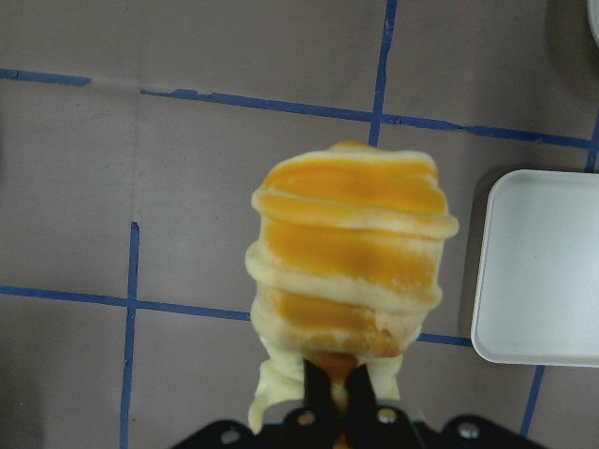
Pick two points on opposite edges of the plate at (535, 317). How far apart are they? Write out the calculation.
Physical size ≈ 22.4 cm
Edges: (535, 170), (535, 364)
Size in pixels = 364 - 170 = 194 px
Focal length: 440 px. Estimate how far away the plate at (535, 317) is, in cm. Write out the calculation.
Depth = focal length × physical size / size in pixels = 440 × 22.4 / 194 = 50.8 cm
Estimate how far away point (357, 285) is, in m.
0.122
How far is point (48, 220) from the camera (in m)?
0.481
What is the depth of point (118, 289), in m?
0.496
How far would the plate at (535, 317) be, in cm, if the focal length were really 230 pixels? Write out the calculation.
Depth = focal length × physical size / size in pixels = 230 × 22.4 / 194 = 26.6 cm
